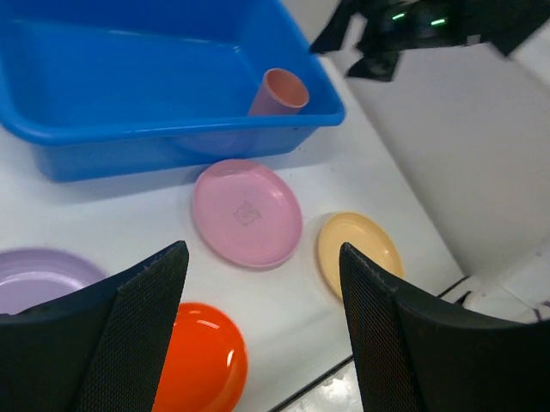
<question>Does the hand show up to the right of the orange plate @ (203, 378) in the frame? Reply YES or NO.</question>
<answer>YES</answer>
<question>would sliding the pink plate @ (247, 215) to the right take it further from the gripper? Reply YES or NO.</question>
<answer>NO</answer>
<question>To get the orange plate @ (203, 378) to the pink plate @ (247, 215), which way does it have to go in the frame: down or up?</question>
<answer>up</answer>
